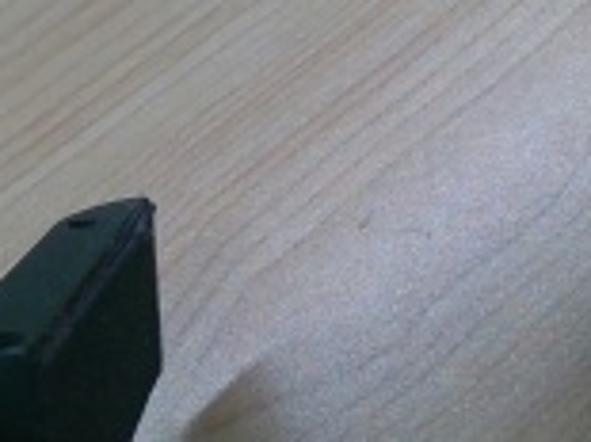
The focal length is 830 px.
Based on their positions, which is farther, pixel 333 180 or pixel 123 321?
pixel 333 180

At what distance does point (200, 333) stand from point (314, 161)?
3.3 cm

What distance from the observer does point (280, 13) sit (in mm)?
153

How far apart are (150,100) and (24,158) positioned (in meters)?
0.024

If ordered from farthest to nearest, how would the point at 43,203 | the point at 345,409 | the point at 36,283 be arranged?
the point at 43,203 > the point at 345,409 > the point at 36,283

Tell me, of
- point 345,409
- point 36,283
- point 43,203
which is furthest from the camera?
point 43,203

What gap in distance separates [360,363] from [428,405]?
0.011 meters

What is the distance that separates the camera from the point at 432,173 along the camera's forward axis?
0.130 m

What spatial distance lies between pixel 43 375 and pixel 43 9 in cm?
11.6

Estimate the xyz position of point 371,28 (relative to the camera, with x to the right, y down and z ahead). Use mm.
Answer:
(14, -34, 147)

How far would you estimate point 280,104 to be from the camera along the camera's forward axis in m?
0.142

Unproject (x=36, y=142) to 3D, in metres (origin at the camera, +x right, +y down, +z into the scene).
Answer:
(-0.046, -0.014, 0.148)

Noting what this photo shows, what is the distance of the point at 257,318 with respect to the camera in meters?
0.122

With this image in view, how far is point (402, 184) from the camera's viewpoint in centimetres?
13.0

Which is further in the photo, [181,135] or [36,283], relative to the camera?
[181,135]

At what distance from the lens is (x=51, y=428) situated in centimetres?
6.8

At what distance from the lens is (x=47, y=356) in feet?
0.222

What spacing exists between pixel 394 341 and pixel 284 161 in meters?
0.036

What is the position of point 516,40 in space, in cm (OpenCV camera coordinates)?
(3.8, -3.1, 14.0)

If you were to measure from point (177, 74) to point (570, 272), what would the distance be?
7.7 centimetres

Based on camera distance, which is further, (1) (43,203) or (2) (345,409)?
(1) (43,203)

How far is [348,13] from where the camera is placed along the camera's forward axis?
150 millimetres

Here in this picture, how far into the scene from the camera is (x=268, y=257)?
127 mm
